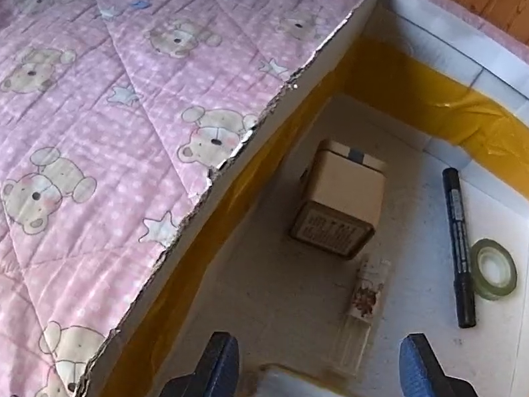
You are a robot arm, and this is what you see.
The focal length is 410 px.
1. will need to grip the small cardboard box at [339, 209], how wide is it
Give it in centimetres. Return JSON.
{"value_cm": 4.6}
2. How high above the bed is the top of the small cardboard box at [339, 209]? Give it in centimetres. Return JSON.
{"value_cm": 4.6}
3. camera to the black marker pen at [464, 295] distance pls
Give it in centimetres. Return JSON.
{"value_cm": 26.9}
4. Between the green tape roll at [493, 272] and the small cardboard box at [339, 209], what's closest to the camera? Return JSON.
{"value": "small cardboard box"}
